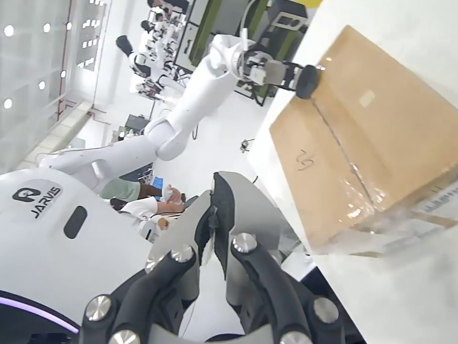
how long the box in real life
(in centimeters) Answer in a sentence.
I make the box about 34.7 centimetres.
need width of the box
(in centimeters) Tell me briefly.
The box: about 24.7 centimetres.
